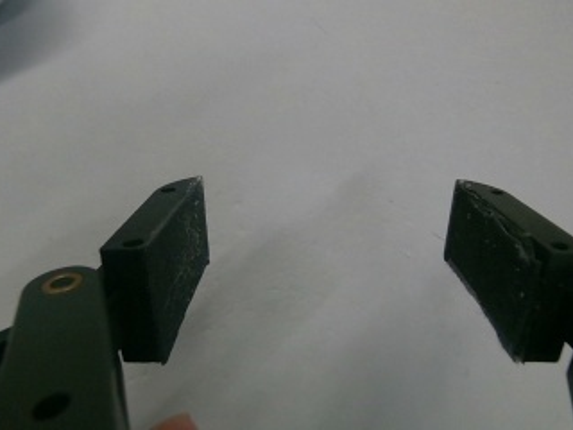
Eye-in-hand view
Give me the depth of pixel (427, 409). 11.7 cm
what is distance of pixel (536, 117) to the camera 16.8 cm
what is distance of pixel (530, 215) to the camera 8.2 cm
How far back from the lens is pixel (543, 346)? 7.5 cm
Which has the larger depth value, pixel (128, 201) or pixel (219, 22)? pixel (219, 22)
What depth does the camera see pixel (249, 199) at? 13.9 cm
